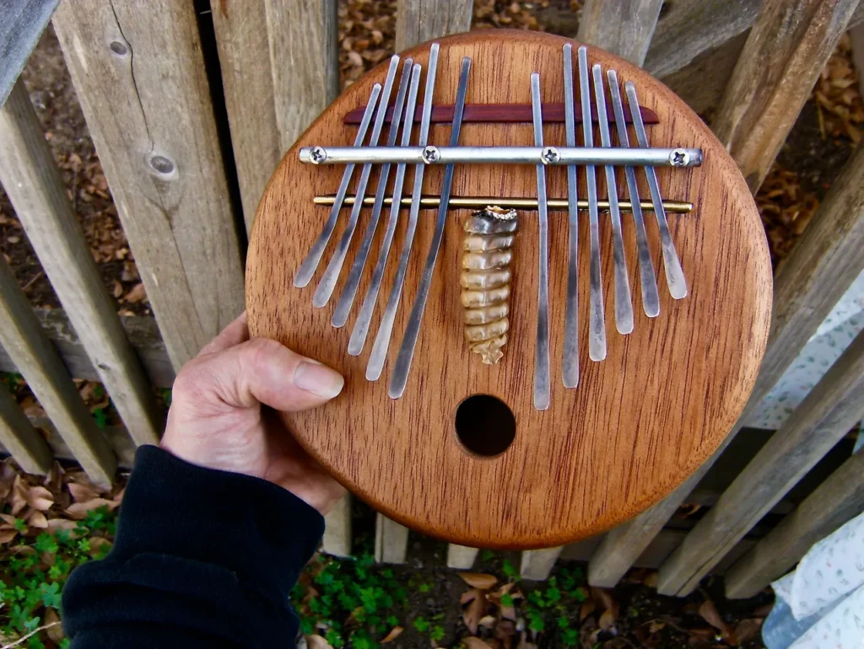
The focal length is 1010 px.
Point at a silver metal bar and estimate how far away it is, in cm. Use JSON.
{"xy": [504, 156], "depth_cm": 40.0}
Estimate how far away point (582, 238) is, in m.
0.408
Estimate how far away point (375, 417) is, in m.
0.425
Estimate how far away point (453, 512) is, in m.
0.426
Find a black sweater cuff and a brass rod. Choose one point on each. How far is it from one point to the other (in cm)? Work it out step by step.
Black sweater cuff: pixel (216, 519), depth ≈ 46.3 cm
Brass rod: pixel (507, 202), depth ≈ 40.8 cm
Offset in the image plane ≈ 19.0 cm
Depth offset = 46.3 - 40.8 = 5.5 cm
Straight-line distance = sqrt(offset in the image plane^2 + depth offset^2) = sqrt(19.0^2 + 5.5^2) = 19.8 cm
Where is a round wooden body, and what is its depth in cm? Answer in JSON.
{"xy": [613, 394], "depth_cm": 41.2}
